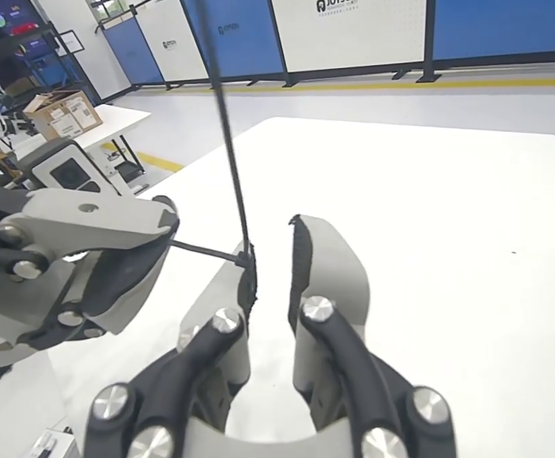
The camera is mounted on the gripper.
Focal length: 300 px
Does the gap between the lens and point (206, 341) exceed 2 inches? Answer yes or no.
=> yes
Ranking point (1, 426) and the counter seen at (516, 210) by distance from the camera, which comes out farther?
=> point (1, 426)
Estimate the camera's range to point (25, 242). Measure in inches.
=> 4.4
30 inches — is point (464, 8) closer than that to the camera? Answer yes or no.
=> no
